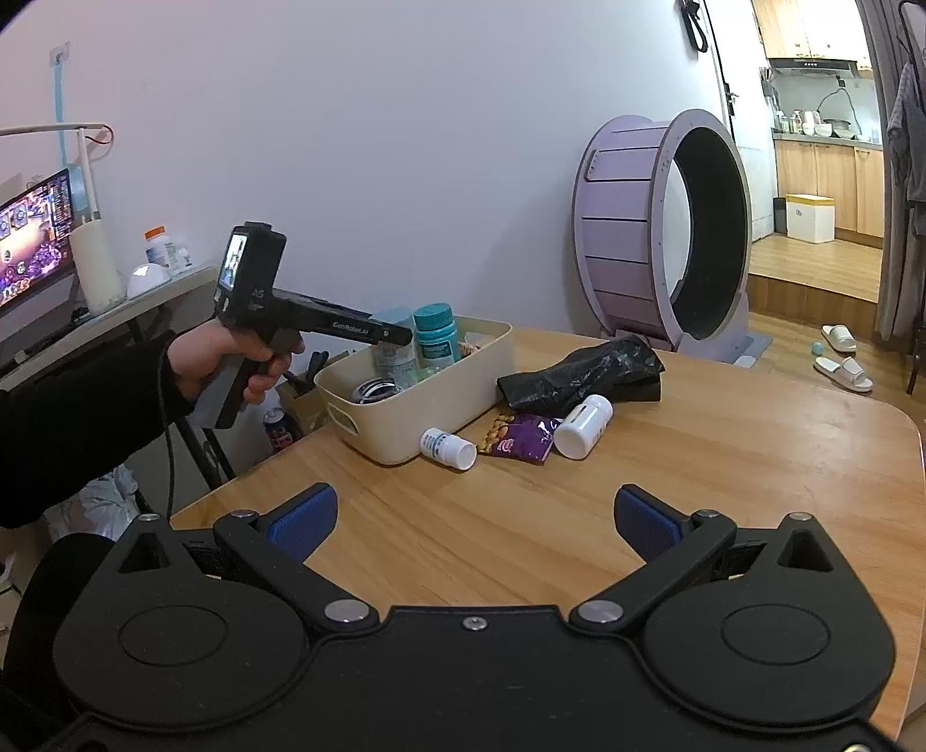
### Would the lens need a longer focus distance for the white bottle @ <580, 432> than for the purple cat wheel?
no

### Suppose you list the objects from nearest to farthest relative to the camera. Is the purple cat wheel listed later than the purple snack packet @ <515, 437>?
yes

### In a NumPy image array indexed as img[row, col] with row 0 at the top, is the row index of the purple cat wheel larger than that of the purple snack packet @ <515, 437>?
no

